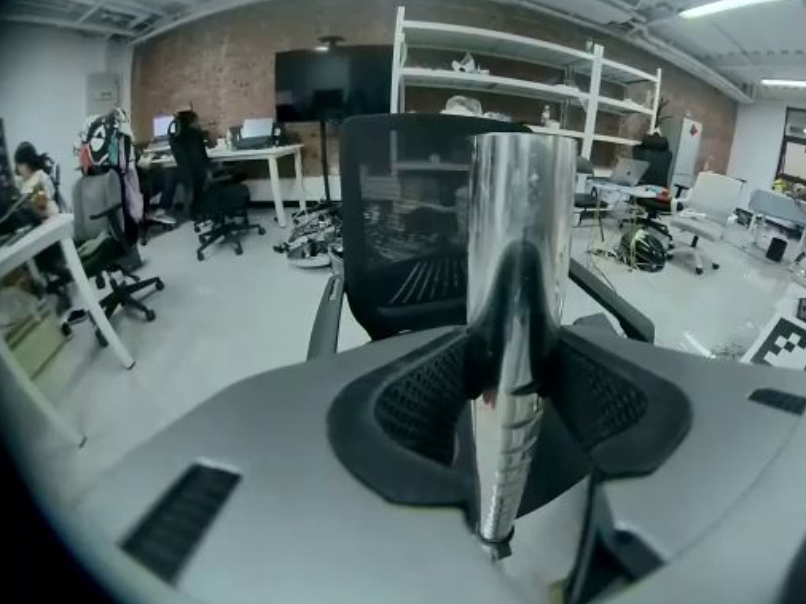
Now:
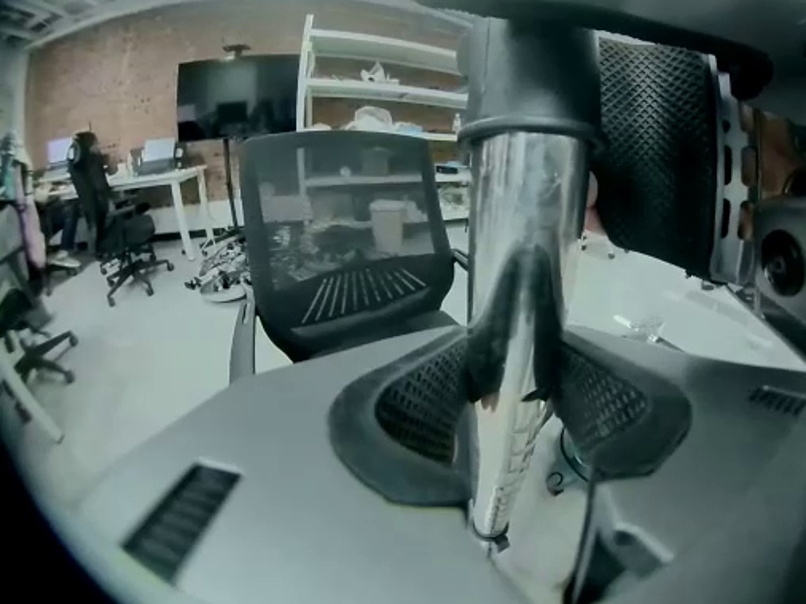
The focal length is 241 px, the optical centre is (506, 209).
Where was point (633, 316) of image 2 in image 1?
[711, 334]
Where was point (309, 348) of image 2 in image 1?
[390, 328]
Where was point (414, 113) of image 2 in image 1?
[504, 104]
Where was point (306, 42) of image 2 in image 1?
[399, 33]
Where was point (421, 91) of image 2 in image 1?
[510, 82]
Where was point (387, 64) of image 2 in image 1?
[478, 55]
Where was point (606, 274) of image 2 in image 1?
[690, 288]
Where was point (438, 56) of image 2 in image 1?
[528, 47]
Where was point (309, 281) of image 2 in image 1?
[401, 263]
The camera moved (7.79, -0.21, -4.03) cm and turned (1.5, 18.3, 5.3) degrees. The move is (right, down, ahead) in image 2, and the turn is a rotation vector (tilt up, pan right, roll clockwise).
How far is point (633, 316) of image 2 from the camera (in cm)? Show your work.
Same point in image 1: (711, 334)
Lens distortion: too large to triangulate
Depth by eye ~ 152.7 cm
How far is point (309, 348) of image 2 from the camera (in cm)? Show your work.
Same point in image 1: (390, 328)
Lens distortion: too large to triangulate
Depth by eye ~ 45.5 cm
